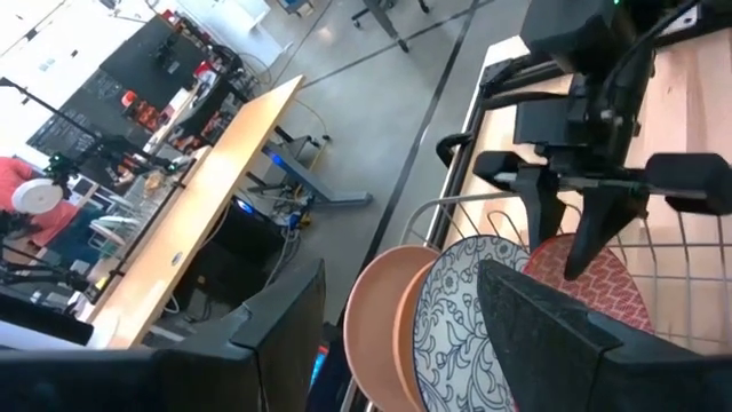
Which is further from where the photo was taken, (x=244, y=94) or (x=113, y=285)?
(x=244, y=94)

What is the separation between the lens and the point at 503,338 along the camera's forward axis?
9.0 cm

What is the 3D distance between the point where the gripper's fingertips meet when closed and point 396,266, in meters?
0.32

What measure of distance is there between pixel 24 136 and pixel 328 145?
2.00m

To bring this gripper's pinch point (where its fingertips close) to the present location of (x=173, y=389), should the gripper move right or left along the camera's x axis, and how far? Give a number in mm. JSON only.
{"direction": "left", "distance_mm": 30}

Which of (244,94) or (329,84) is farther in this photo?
(329,84)

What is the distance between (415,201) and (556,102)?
1.76 meters

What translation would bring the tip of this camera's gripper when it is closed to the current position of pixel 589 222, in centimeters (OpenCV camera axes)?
(15.7, -0.9, 17.0)

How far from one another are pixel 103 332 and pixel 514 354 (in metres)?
2.06

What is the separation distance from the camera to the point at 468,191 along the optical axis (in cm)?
65.2

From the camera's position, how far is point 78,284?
215.1cm

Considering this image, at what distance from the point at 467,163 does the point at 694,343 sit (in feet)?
1.38

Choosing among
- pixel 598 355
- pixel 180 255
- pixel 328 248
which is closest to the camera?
pixel 598 355

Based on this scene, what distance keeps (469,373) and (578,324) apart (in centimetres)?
31.5

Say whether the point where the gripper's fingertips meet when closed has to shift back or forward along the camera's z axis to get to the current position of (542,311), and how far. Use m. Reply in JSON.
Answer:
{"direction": "back", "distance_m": 0.036}

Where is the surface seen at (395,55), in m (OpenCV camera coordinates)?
(0.227, -1.358, 3.258)

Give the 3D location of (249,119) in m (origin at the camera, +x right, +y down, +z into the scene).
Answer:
(-0.693, -0.522, 2.146)

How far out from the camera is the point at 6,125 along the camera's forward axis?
228.3 centimetres

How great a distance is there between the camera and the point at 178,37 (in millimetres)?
2551

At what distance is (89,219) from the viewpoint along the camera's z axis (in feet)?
7.20

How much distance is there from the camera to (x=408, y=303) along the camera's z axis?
0.37 meters

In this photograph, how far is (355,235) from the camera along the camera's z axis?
2.20m

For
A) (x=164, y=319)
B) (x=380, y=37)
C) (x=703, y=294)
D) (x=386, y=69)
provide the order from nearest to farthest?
1. (x=703, y=294)
2. (x=164, y=319)
3. (x=386, y=69)
4. (x=380, y=37)

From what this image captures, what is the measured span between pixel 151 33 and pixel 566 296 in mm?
3051

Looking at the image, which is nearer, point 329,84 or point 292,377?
point 292,377

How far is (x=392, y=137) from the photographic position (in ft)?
8.34

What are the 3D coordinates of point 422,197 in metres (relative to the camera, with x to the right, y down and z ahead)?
(0.289, -0.066, 2.014)
